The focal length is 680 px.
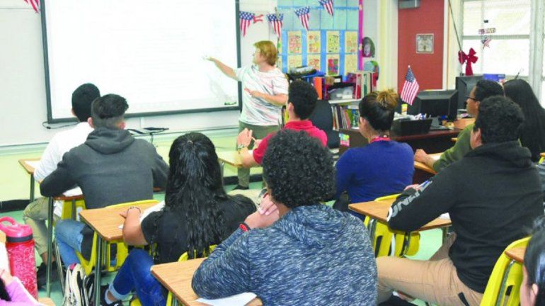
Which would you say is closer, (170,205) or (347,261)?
(347,261)

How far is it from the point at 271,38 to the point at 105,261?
158 inches

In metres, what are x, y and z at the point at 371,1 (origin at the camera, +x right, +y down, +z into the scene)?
(1.14, -1.75, 7.87)

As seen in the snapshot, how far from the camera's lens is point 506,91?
4309 millimetres

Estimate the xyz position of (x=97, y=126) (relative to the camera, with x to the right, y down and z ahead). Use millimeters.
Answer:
(-955, -145, 3705)

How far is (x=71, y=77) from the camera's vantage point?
236 inches

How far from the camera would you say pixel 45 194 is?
3564 millimetres

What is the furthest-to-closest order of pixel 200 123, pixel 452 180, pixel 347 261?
pixel 200 123 > pixel 452 180 > pixel 347 261

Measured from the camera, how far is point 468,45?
7.66 metres

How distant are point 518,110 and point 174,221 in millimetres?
1446

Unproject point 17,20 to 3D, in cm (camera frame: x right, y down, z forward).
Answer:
(-213, -111, 568)

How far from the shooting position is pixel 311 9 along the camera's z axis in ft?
24.2

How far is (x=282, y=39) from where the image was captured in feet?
23.5

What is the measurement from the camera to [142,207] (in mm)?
3320

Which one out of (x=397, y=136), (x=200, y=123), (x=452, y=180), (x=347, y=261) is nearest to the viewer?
(x=347, y=261)

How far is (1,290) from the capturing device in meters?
1.92

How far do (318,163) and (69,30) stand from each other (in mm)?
4527

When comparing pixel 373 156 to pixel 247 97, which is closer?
pixel 373 156

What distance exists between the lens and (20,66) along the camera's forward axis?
5.75 metres

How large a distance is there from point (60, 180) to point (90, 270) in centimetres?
48

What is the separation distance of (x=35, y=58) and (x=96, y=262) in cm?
317

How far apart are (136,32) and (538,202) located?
4.42m

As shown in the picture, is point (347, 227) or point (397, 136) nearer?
point (347, 227)
